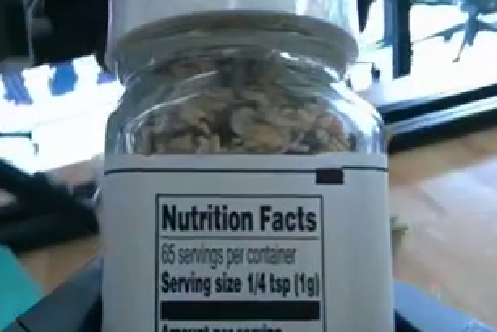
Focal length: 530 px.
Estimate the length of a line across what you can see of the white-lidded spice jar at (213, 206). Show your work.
True size ≈ 4.1 cm
Opposite edges: (102, 207), (386, 205)
Size in the image = √((386 - 102)² + (207 - 205)²) = 284 px
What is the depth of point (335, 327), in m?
0.069
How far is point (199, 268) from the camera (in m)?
0.070
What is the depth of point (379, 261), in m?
0.074
